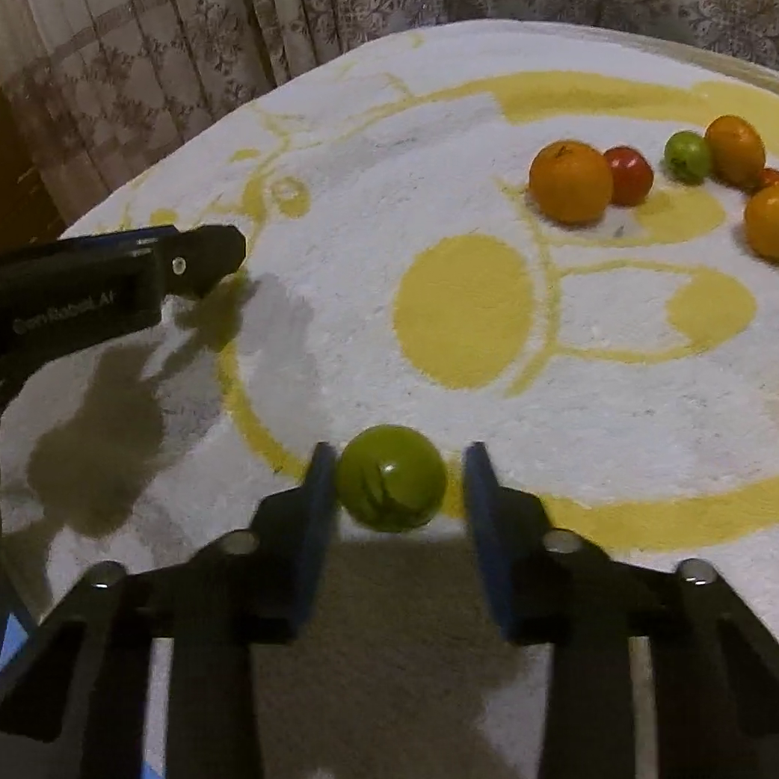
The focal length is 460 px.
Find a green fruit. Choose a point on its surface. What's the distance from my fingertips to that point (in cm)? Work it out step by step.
Where the fingertips would meet: pixel (401, 469), depth ≈ 12.9 cm
Green fruit: pixel (391, 478), depth ≈ 10.8 cm
Ahead = object depth - fingertip depth = 10.8 - 12.9 = -2.1 cm
Right of the fingertips ≈ -0.3 cm
Down from the fingertips ≈ -0.4 cm
Distance = sqrt(ahead^2 + right^2 + down^2) = sqrt((-2.1)^2 + (-0.3)^2 + (-0.4)^2) = 2.2 cm
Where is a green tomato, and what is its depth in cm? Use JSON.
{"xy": [685, 153], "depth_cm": 18.9}
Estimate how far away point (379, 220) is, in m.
0.208
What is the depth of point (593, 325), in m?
0.155
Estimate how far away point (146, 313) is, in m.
0.101
